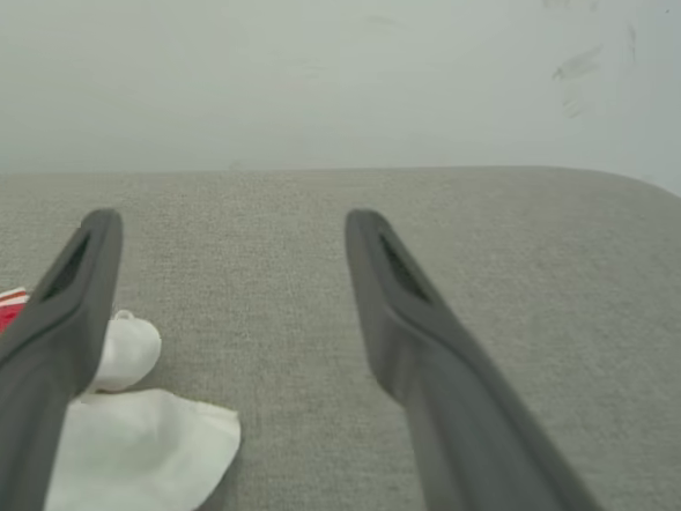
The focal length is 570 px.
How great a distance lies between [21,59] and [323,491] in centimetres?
51.6

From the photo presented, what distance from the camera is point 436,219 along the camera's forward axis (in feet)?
1.232

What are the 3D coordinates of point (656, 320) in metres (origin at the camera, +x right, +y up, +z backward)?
(0.153, -0.031, -0.314)

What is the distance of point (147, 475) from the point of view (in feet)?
0.605

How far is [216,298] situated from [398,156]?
404 mm

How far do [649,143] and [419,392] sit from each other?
27.49 inches

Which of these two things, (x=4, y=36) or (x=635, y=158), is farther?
(x=635, y=158)

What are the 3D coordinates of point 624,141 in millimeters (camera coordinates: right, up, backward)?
(308, 128, -676)

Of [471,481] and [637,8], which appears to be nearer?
[471,481]

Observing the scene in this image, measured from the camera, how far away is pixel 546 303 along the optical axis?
1.028ft

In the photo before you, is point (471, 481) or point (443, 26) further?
point (443, 26)

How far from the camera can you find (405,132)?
2.057 feet

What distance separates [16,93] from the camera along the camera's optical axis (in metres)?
0.527

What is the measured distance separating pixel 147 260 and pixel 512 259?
0.205 meters

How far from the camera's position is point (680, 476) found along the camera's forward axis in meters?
0.239

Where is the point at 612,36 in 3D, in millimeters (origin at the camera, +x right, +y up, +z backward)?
(269, 221, -601)

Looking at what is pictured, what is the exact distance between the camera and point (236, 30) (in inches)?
20.96

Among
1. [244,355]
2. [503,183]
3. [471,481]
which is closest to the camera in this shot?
[471,481]

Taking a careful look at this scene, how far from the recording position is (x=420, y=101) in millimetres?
608

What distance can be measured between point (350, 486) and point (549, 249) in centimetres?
20.4

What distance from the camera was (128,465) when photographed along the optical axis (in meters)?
0.181

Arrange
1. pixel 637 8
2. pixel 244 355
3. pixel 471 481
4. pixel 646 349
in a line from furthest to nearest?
pixel 637 8, pixel 646 349, pixel 244 355, pixel 471 481
